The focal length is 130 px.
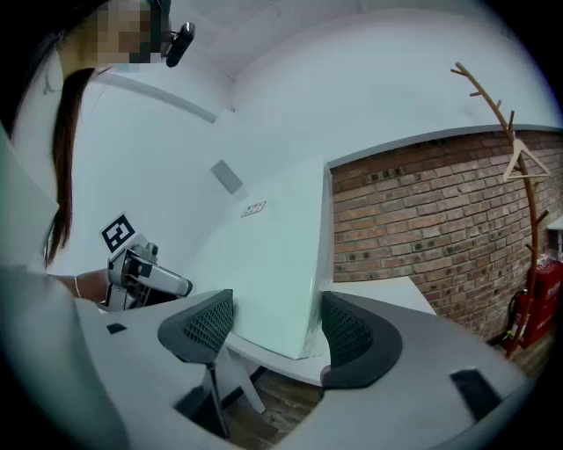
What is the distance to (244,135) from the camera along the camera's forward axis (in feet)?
3.107

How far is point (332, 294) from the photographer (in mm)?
81

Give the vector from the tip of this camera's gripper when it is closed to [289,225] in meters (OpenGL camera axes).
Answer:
(0.015, 0.052, -0.011)

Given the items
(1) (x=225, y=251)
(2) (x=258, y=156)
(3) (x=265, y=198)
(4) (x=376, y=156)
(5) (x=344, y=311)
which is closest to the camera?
(5) (x=344, y=311)

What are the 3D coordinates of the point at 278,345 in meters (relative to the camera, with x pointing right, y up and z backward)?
(-0.001, -0.071, -0.061)

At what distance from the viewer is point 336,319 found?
0.218 ft

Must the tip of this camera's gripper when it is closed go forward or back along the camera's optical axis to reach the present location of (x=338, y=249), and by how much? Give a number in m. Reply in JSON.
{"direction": "forward", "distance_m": 0.616}

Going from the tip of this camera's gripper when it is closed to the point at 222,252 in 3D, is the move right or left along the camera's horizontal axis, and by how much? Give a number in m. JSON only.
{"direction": "left", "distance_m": 0.057}

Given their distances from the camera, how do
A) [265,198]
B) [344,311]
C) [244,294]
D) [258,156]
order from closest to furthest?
1. [344,311]
2. [244,294]
3. [265,198]
4. [258,156]

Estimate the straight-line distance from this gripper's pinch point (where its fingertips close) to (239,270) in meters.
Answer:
0.032

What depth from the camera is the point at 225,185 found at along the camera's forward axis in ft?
2.882

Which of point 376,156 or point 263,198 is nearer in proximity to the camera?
point 263,198

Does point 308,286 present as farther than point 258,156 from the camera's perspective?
No

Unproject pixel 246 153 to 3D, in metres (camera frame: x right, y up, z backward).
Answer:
(-0.257, 0.543, -0.928)

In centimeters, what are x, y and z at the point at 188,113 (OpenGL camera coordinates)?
(-67.8, 81.9, -69.1)

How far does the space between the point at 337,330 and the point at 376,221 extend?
28.73 inches

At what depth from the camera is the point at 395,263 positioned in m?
0.549

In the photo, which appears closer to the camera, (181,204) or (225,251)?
(225,251)

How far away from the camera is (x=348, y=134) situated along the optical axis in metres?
0.549

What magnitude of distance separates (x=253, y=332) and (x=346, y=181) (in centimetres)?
81.1

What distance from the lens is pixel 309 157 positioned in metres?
0.666

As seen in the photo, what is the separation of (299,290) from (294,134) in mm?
869

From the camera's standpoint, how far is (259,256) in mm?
111

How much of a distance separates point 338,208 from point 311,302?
74.2cm

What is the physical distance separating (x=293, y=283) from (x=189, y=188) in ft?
2.772

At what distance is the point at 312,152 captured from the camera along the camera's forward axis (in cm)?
65.4

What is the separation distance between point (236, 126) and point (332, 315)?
1399mm
